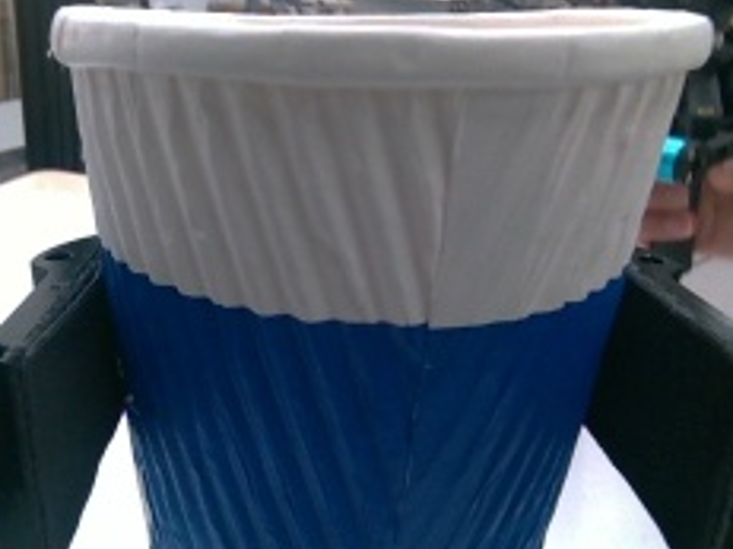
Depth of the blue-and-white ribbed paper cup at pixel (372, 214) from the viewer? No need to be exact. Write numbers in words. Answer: Six centimetres.
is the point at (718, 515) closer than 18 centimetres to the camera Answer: Yep.
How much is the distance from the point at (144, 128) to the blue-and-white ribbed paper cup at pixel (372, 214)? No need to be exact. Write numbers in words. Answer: Two centimetres.
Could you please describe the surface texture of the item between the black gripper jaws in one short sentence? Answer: It has slanted, raised ridges running along its surface.
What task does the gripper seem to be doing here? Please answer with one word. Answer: Grasping
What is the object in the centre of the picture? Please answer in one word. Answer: Cup
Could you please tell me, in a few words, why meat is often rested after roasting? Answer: To keep it juicy
